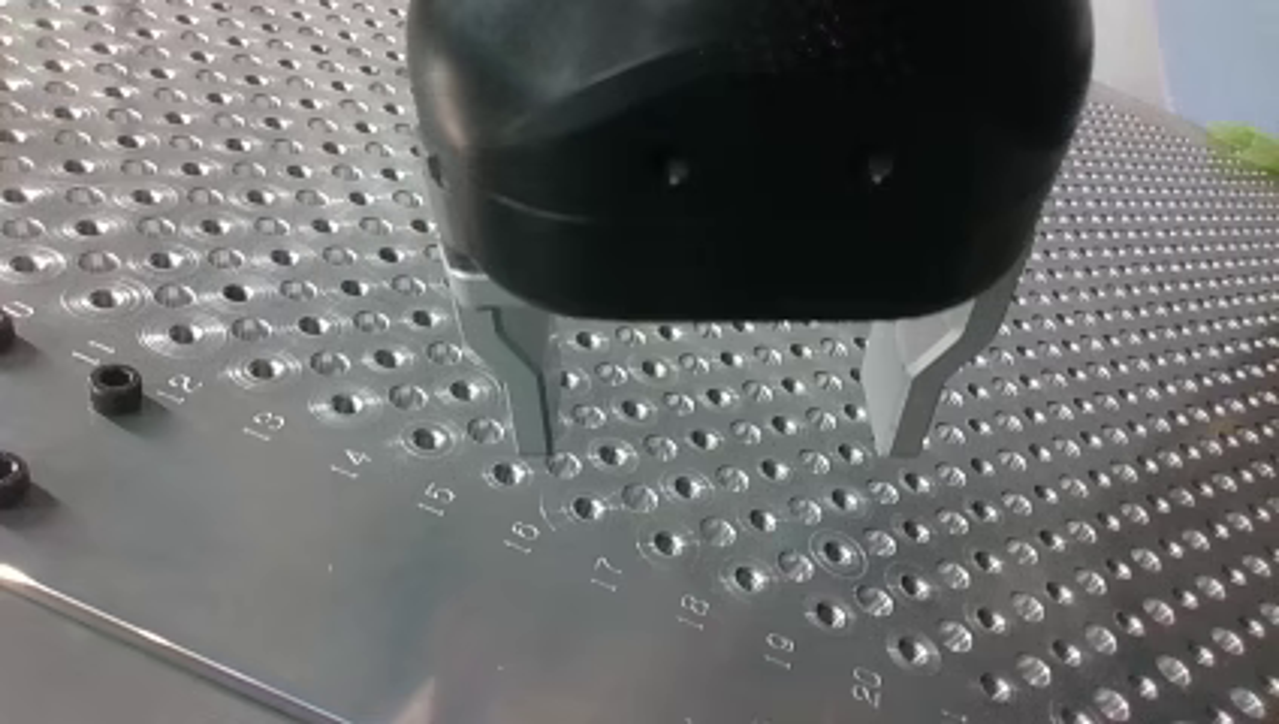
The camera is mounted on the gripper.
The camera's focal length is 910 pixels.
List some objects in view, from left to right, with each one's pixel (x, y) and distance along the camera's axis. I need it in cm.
black socket head screw: [13, 472]; 16.6 cm
black socket head screw: [116, 390]; 18.4 cm

